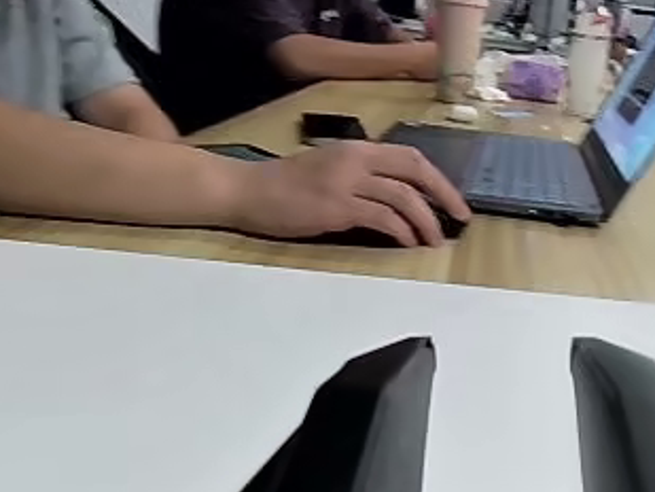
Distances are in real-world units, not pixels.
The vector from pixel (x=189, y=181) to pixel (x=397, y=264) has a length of 140 mm.
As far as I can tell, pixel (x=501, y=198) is 489 mm from the camera.
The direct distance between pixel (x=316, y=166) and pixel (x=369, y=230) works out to 52 mm.
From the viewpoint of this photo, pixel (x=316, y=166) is 423 mm away.
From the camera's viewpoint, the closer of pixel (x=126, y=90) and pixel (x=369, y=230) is pixel (x=369, y=230).
